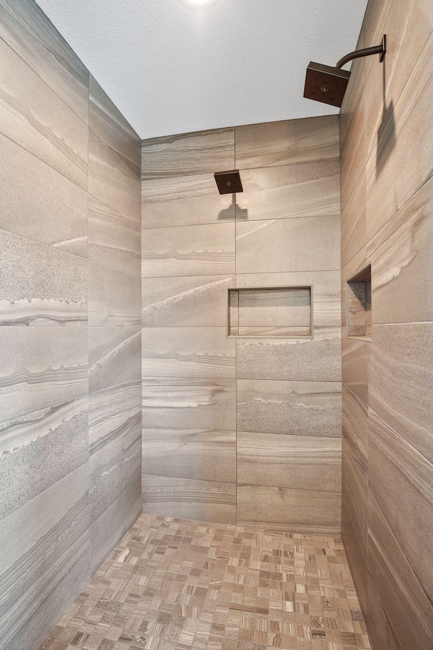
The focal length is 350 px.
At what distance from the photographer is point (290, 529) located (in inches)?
75.7

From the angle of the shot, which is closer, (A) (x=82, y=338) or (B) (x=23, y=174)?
(B) (x=23, y=174)

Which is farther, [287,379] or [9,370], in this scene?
[287,379]

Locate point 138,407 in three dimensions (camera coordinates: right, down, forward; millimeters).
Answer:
(-467, 495, 2082)

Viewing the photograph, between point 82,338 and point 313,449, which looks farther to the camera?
point 313,449

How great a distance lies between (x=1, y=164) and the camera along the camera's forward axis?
3.60 ft

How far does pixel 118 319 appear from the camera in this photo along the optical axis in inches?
72.6

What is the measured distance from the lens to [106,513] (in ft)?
5.56

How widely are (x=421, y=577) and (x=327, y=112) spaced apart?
2036 mm

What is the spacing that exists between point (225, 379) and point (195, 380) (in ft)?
0.59

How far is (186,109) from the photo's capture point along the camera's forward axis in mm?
1857

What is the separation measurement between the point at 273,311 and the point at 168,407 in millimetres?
850

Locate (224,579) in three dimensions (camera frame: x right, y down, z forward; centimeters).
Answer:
(3, 114, 156)

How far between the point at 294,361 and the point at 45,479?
1.29 meters

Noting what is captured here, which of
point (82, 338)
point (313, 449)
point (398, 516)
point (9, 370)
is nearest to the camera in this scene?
point (398, 516)

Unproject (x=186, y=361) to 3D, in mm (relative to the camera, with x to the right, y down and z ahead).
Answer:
(-178, 218, 2066)

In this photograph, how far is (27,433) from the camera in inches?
46.7

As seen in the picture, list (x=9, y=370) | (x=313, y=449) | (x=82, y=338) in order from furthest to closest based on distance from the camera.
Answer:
1. (x=313, y=449)
2. (x=82, y=338)
3. (x=9, y=370)

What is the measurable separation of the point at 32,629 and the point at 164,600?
1.62ft

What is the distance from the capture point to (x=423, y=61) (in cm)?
74

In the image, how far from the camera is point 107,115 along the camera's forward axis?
175cm

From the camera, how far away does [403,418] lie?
0.87 metres

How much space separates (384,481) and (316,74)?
4.20 ft
